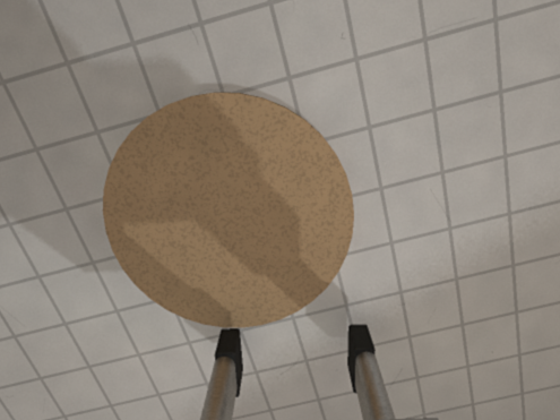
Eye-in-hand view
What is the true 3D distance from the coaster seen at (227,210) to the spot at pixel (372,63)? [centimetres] About 7.7 centimetres.
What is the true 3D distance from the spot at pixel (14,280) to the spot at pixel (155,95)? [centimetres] About 10.3 centimetres.
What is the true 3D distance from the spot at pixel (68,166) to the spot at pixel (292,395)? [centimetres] About 14.6 centimetres.
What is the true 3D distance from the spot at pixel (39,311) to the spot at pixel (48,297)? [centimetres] About 0.9 centimetres.
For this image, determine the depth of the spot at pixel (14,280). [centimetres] It's 17.6 centimetres away.
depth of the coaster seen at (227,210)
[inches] Roughly 6.3 inches from the viewpoint.
